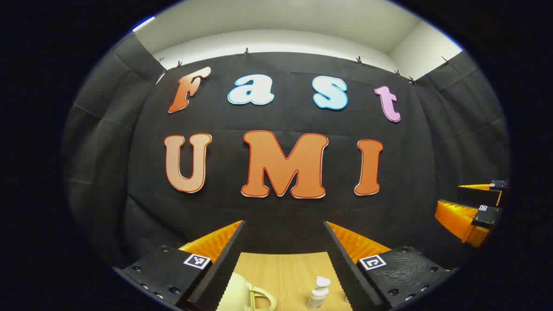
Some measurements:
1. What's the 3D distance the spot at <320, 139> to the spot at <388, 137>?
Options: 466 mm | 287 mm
466 mm
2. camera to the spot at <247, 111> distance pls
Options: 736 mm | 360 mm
736 mm
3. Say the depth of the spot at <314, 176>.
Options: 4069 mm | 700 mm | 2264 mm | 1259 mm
700 mm
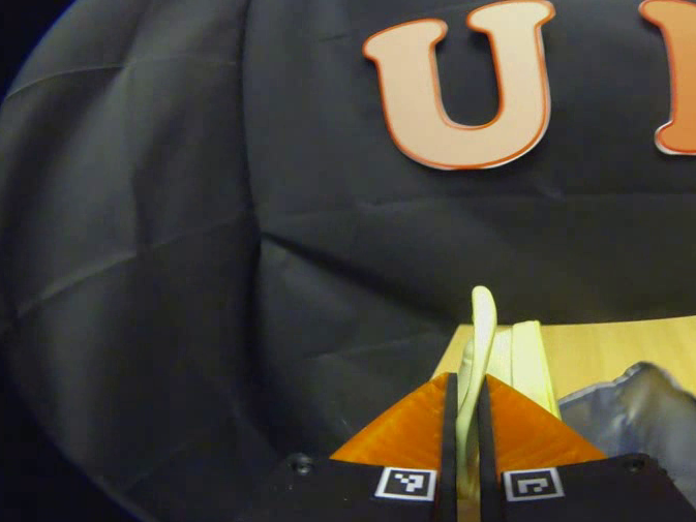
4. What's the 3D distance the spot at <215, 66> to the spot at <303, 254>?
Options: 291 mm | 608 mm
608 mm
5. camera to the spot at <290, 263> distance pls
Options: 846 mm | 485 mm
846 mm
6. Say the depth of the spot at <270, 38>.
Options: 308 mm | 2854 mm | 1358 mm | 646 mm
646 mm
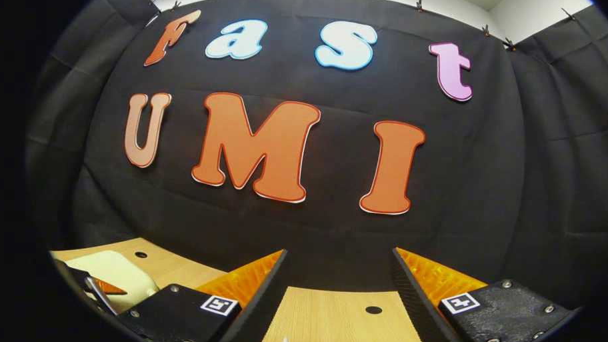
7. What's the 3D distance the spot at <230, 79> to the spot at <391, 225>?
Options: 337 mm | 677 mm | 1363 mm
677 mm
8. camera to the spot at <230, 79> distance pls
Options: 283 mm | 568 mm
568 mm
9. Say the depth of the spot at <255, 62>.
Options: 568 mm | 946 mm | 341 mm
568 mm
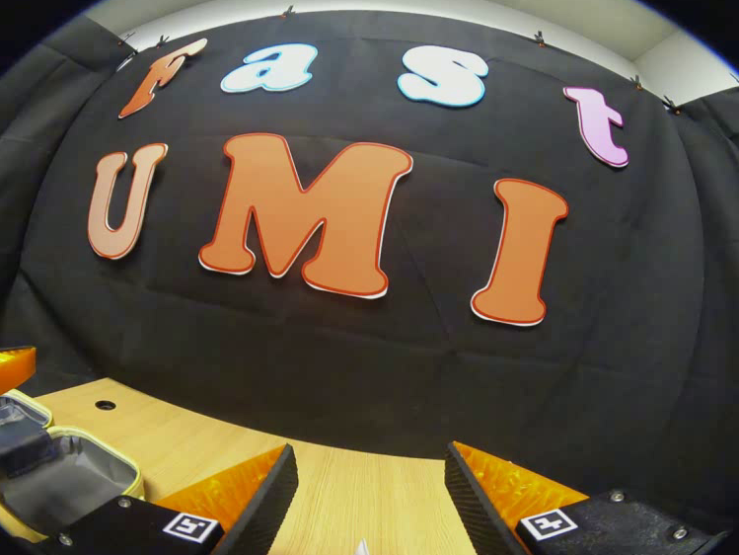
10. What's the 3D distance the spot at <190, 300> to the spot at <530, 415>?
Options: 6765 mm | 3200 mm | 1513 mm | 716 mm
716 mm
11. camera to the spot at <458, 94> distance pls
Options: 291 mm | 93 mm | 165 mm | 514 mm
514 mm
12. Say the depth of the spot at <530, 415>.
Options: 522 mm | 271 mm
522 mm
